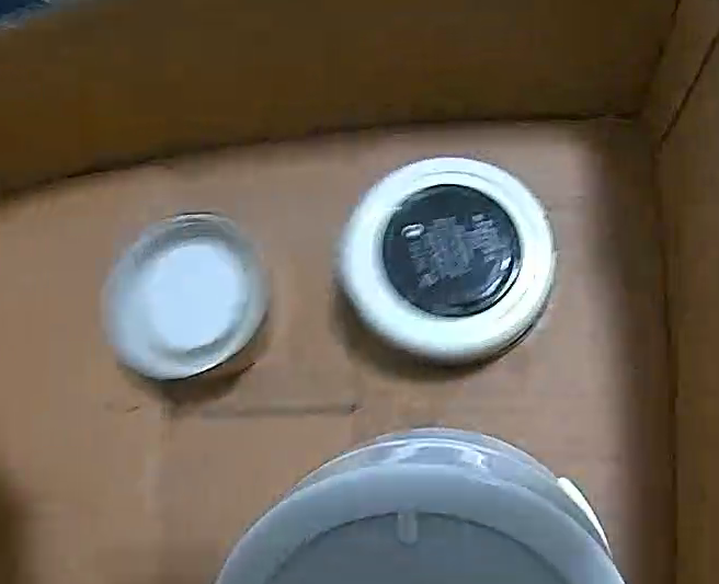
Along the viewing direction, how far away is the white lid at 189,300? Depth: 25.0 cm.
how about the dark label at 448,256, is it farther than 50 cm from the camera no
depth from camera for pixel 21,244 It's about 29.9 cm away.
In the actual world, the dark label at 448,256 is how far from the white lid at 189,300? 9.7 cm or so.
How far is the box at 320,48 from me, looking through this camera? 22.9 cm.
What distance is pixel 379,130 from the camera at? Looks like 27.4 cm.
